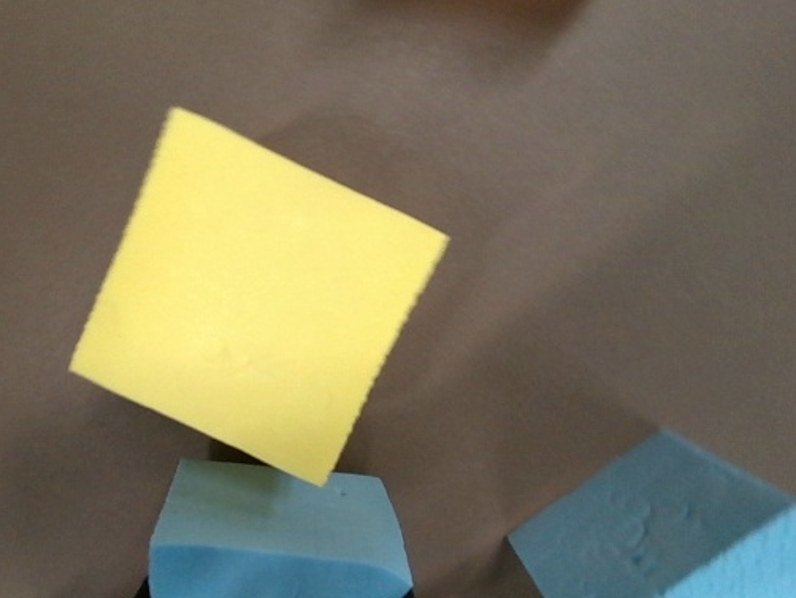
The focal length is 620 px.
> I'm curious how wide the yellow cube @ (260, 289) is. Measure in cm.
5.9 cm
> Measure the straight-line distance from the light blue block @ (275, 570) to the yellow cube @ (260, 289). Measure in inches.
2.2 in
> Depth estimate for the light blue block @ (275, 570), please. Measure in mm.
124 mm
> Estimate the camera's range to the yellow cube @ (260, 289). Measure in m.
0.126 m
